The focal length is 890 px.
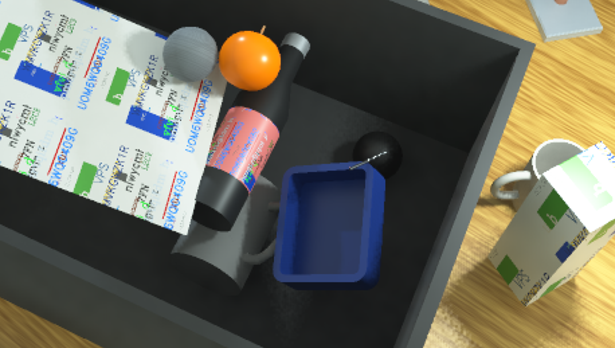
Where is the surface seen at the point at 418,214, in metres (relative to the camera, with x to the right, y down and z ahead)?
(0.126, 0.045, 1.037)

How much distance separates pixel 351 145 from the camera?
3.512 ft

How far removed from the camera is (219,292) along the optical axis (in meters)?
0.968

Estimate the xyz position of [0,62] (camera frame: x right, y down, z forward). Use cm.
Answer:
(-29.4, -10.6, 83.5)

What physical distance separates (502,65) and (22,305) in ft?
1.837

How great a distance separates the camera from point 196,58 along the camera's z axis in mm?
879

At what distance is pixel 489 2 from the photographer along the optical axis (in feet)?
3.902

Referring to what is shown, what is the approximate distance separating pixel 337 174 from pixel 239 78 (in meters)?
0.137

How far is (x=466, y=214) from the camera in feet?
2.623

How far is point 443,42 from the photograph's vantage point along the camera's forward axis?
92.3cm

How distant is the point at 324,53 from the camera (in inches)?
40.31

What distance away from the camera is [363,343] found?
0.964 metres

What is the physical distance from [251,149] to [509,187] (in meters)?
0.338

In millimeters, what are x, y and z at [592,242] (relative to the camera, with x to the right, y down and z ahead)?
(270, 64, 877)

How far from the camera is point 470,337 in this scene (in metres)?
0.981
